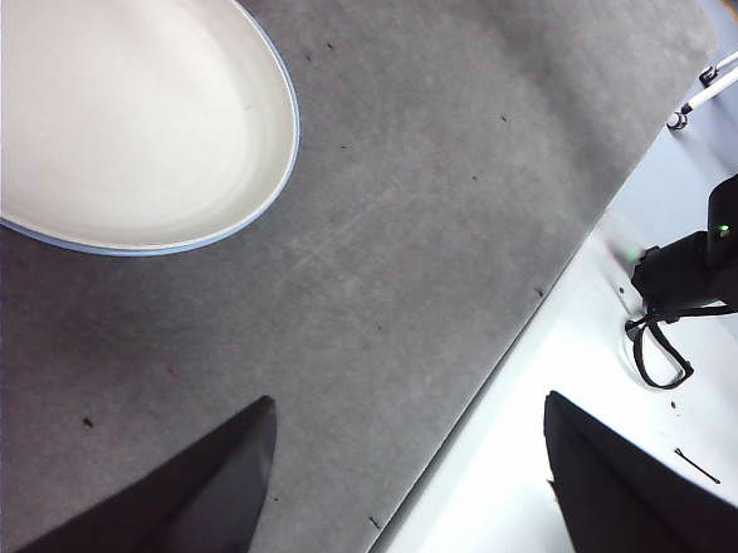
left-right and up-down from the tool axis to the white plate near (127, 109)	160 mm left and 44 mm up
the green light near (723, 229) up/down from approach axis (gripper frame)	52 mm down
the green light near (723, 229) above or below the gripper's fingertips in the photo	above
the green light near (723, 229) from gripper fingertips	406 mm
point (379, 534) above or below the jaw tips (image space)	below
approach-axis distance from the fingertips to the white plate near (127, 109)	227 mm
